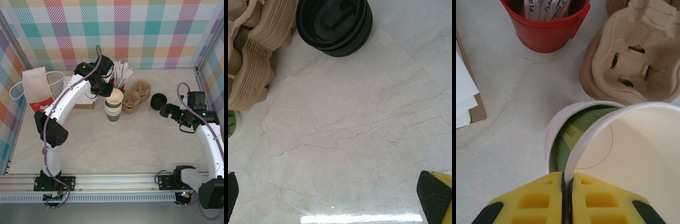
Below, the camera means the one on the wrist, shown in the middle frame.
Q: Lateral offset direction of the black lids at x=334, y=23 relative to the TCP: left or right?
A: Right
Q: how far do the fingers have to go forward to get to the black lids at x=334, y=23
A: About 19.2 centimetres
